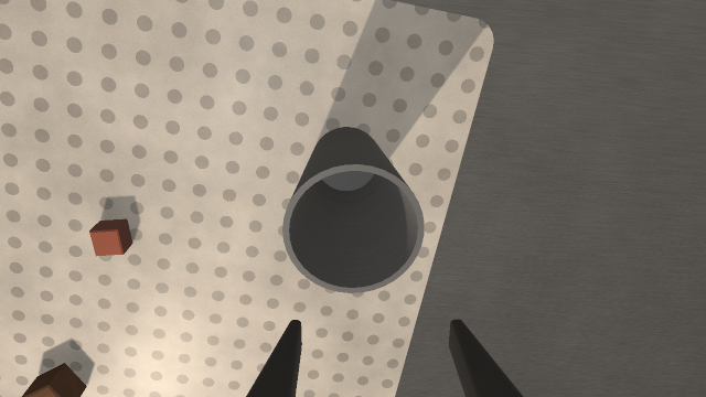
<question>Along the line the hand is pointing, how far ahead of the fingertips does the spot at <87, 118> lie?</question>
<answer>Around 18.7 centimeters to go.</answer>
<question>Along the direction of approach, how far does the cup at <352, 216> lie ahead of the tips?</question>
<answer>Approximately 15.2 centimeters.</answer>
<question>With depth held fixed, what translation aligns the gripper with the block at <56, 384>?</question>
<answer>Move 21.9 centimeters to the left and 16.1 centimeters down.</answer>
<question>What do the fingertips have to move, sideways, up/down and forward/back, to reach the spot at <573, 77>?</question>
<answer>The spot at <573, 77> is 13.7 centimeters to the right, 5.4 centimeters up and 19.5 centimeters forward.</answer>
<question>How should I move, left or right, to get my gripper in line with the block at <110, 237>?</question>
<answer>Easy: left.</answer>
<question>what is distance of the block at <56, 384> to the camera</question>
<answer>That's 36.7 centimeters.</answer>
